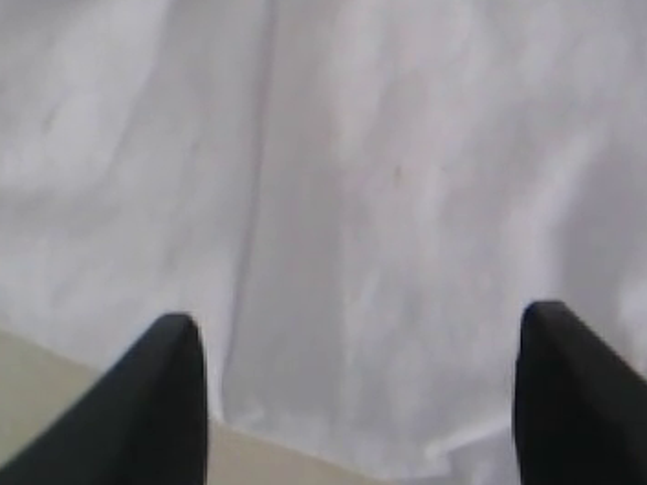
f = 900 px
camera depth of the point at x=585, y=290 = 19.0 cm
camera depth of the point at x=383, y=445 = 20.7 cm
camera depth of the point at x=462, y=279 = 19.7 cm
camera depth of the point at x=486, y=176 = 19.3 cm
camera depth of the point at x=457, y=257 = 19.7 cm
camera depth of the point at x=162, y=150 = 22.0 cm
